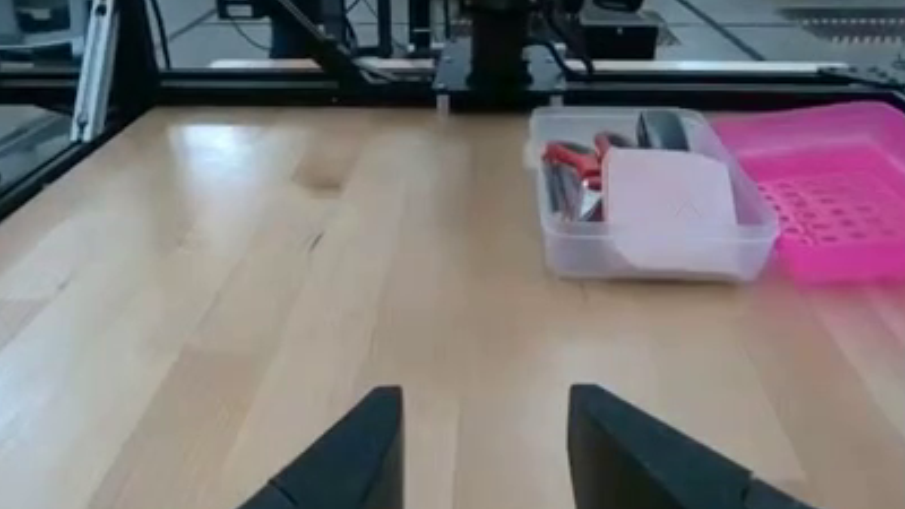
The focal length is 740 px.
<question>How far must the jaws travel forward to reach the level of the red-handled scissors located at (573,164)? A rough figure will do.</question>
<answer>Moving straight along its axis, the tool tip reaches the level of the red-handled scissors located at (573,164) after 42 centimetres.</answer>
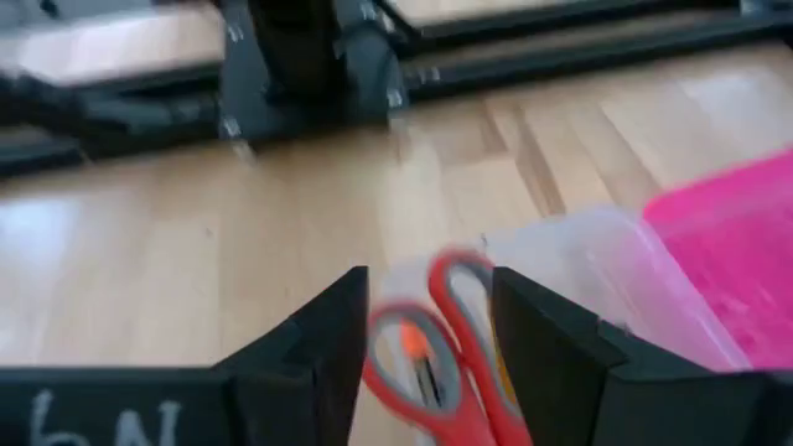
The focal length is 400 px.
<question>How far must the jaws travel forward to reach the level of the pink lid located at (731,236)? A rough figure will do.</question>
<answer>Moving straight along its axis, the tool tip reaches the level of the pink lid located at (731,236) after 10 centimetres.</answer>
